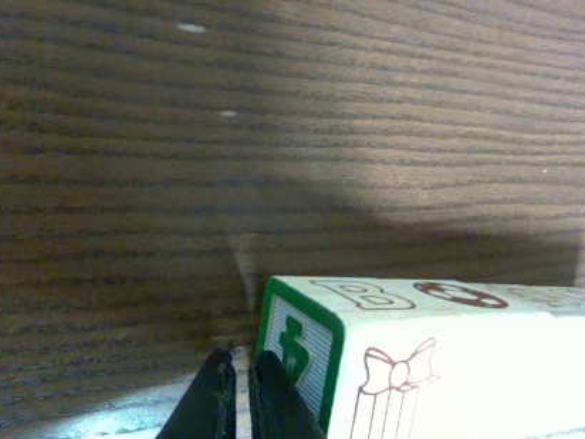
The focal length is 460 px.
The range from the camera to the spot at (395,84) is 11.5 cm.
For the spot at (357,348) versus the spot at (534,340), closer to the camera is the spot at (357,348).
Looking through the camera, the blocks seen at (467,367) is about 9.9 cm away.
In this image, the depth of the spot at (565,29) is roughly 14.5 cm.
